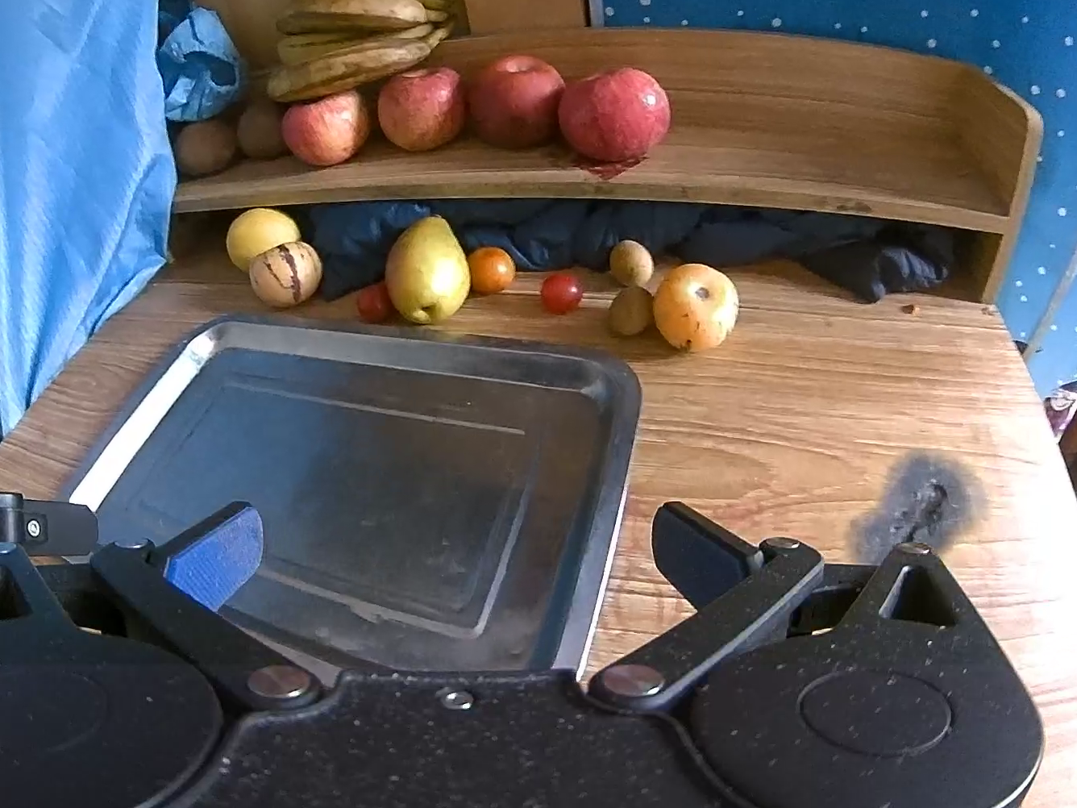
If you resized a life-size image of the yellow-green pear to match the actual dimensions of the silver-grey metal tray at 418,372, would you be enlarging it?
Yes.

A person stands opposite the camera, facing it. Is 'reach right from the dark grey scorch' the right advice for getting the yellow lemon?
Yes.

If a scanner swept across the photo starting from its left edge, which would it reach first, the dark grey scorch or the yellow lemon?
The yellow lemon.

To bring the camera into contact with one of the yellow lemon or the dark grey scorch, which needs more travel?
The yellow lemon.

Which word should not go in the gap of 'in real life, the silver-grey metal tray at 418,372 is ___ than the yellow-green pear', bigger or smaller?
Smaller.

